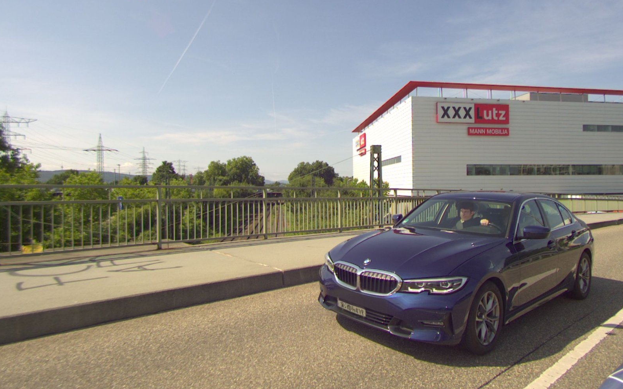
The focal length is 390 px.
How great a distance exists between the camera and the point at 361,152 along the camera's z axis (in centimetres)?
1518

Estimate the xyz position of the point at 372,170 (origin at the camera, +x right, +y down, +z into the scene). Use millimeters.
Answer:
(2397, -912, 15109)

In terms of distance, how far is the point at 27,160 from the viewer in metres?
38.1

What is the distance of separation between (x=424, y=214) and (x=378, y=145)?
995 centimetres

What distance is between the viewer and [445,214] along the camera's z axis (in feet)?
19.6

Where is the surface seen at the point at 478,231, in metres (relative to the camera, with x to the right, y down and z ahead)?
(1.86, 0.40, 4.37)

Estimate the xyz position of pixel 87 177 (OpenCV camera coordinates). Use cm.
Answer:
(-3313, -241, 5740)

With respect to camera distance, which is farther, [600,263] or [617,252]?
[617,252]

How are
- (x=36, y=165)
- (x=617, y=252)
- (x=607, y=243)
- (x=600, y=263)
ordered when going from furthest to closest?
(x=36, y=165) → (x=607, y=243) → (x=617, y=252) → (x=600, y=263)

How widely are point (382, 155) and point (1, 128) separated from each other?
39388 millimetres

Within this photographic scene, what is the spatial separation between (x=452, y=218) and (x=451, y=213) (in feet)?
0.24

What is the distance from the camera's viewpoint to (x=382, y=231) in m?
4.86

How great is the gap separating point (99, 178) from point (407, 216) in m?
66.2

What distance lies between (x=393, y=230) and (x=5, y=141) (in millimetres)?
44405

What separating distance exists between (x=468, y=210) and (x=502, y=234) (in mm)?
811

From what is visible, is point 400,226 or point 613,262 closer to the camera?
point 400,226

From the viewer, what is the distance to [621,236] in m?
12.7

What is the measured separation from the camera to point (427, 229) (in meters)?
4.79

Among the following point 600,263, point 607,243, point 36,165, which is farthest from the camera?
point 36,165

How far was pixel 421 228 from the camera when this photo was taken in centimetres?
462

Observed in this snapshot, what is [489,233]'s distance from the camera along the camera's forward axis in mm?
4252

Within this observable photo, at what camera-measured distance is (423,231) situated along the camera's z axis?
14.5ft

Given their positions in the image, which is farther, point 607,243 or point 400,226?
point 607,243
